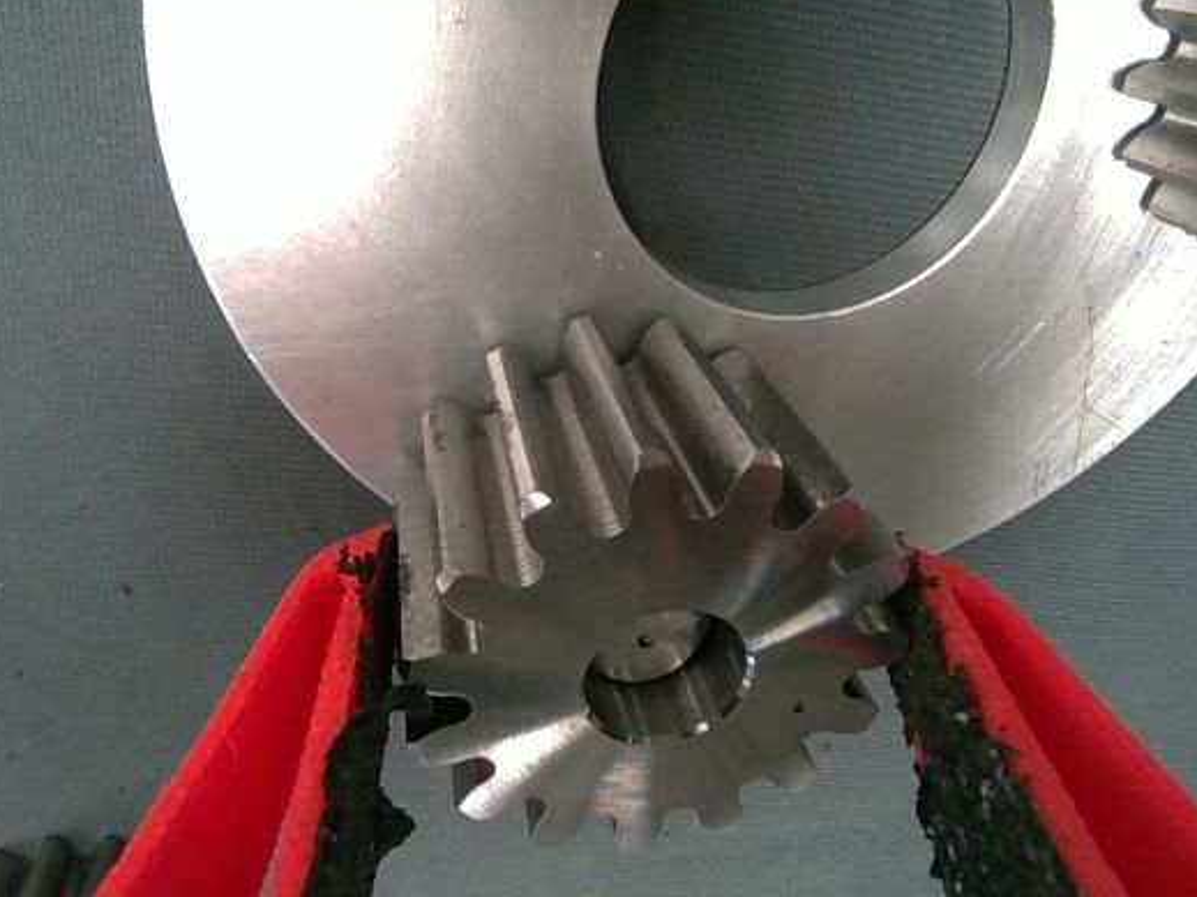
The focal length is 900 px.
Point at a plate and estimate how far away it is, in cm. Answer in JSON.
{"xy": [381, 137], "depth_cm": 8.6}
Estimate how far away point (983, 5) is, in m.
0.10
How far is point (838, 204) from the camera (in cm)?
10.6
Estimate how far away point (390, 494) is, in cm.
10.4
